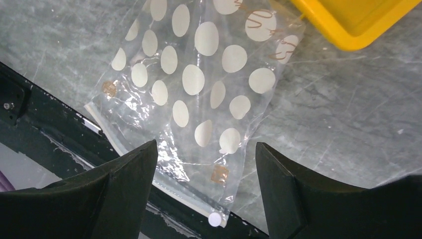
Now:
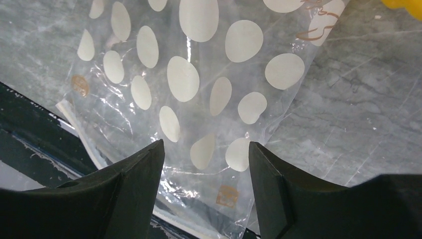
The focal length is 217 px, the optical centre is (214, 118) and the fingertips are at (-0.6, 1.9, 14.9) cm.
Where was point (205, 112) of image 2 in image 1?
[207, 105]
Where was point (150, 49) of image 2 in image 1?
[170, 61]
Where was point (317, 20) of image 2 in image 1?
[281, 47]
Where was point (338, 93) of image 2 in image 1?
[302, 100]
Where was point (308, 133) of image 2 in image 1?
[282, 130]
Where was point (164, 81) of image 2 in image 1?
[179, 84]
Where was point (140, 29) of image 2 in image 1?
[165, 47]
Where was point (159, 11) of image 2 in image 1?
[180, 37]
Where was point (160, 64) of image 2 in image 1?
[177, 72]
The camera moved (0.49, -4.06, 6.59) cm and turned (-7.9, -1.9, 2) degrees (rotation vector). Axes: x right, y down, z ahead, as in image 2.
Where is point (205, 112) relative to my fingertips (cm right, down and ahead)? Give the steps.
In image 1: (207, 105)
Lens distortion: small
Without the rotation = (207, 105) rotated by (7.9, 1.9, -2) degrees = (213, 75)
Parallax in y = 75 − 112 = -37 px
Pixels from centre = 75 − 118 = -43 px
Depth = (focal length × move down − pixels from centre × move ahead) / parallax = (217 × (-4.06) − (-43) × 6.59) / (-37) = (-881.02 − (-283.37)) / (-37) = -597.65 / (-37) = 16.2 cm
Right of the camera = (x − centre x) × depth / focal length = (205 − 214) × 16.2 / 217 = -0.7 cm
Down from the camera = (y − centre y) × depth / focal length = (112 − 118) × 16.2 / 217 = -0.4 cm
Offset = (right, down, depth) − fingertips = (-0.7, -0.4, 16.2) − (-0.6, 1.9, 14.9) = (-0.1, -2.3, 1.3) cm
Between the fingers? no
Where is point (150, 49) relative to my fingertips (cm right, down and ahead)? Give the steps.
In image 1: (170, 61)
Lens distortion: small
Without the rotation = (170, 61) rotated by (7.9, 1.9, -2) degrees = (173, 30)
Parallax in x = 173 − 150 = 23 px
Pixels from centre = 173 − 214 = -41 px
Depth = (focal length × move right − pixels from centre × move ahead) / parallax = (217 × 0.49 − (-41) × 6.59) / 23 = (106.33 − (-270.19)) / 23 = 376.52 / 23 = 16.4 cm
Right of the camera = (x − centre x) × depth / focal length = (150 − 214) × 16.4 / 217 = -4.8 cm
Down from the camera = (y − centre y) × depth / focal length = (49 − 118) × 16.4 / 217 = -5.2 cm
Offset = (right, down, depth) − fingertips = (-4.8, -5.2, 16.4) − (-0.6, 1.9, 14.9) = (-4.2, -7.1, 1.5) cm
Between the fingers? no
